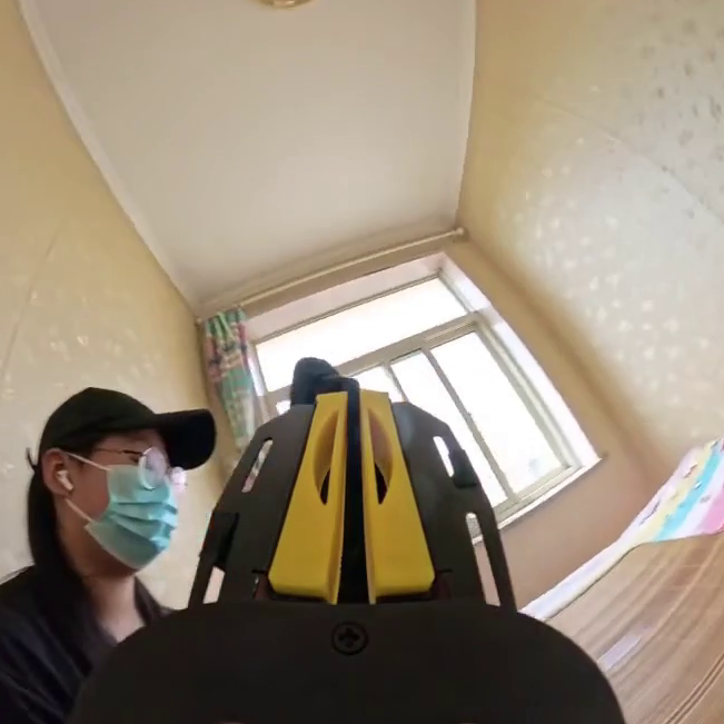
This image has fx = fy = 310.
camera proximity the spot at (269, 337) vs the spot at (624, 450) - the spot at (624, 450)
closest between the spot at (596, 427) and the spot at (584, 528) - the spot at (584, 528)
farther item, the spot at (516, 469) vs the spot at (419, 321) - the spot at (419, 321)
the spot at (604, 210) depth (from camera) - 4.4 feet
